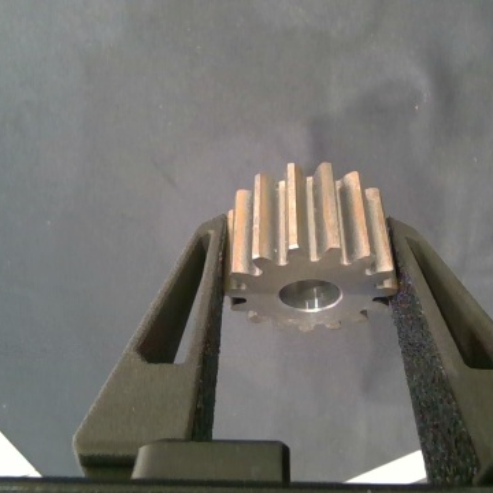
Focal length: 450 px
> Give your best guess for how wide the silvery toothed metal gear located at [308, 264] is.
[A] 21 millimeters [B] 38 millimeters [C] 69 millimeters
[B]
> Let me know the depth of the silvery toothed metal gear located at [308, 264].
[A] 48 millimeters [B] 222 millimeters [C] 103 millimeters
[C]
